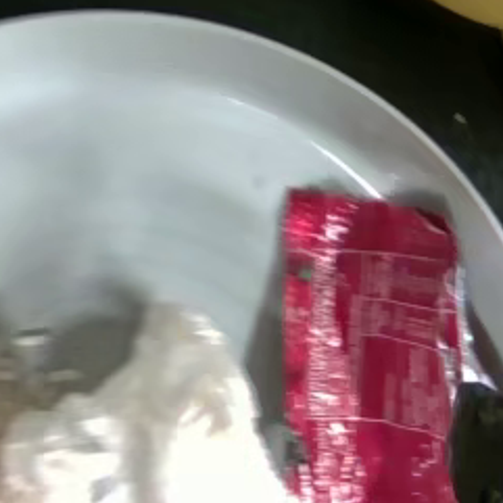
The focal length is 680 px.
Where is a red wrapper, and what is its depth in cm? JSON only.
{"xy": [370, 247], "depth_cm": 14.8}
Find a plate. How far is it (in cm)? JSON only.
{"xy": [32, 182], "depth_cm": 14.6}
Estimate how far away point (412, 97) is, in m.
0.157
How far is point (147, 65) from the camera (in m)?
0.148
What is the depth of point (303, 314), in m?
0.149
